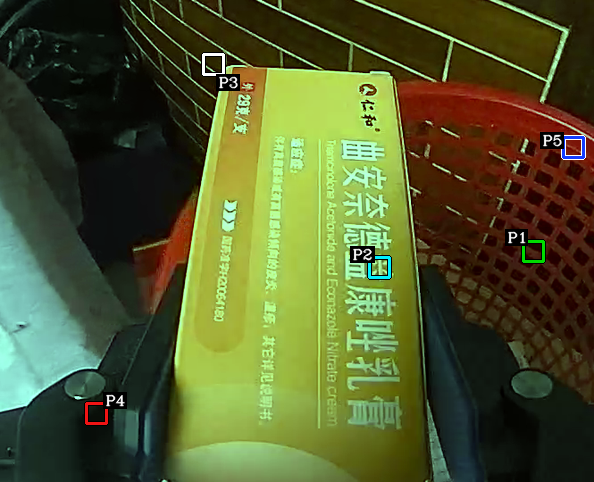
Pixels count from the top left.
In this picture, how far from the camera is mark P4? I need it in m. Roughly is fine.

About 0.08m from the camera.

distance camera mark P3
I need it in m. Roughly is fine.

That's 0.73m.

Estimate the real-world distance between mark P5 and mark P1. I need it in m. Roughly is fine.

roughly 0.06m

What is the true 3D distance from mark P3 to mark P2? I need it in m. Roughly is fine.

I'd say 0.69m.

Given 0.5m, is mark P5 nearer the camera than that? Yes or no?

yes

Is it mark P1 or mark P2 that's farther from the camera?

Mark P1 is further.

